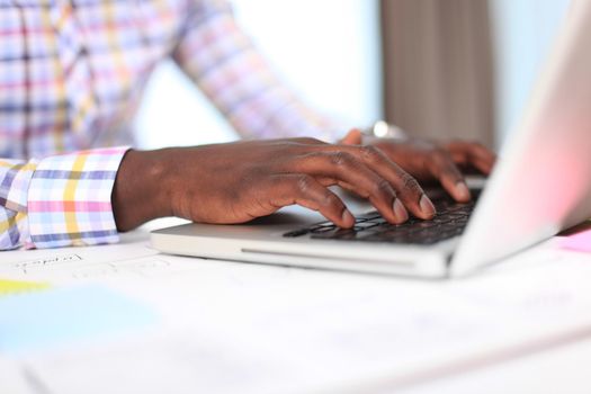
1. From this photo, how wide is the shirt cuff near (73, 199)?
8.2 cm
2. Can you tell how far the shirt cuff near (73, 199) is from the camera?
83.9 cm
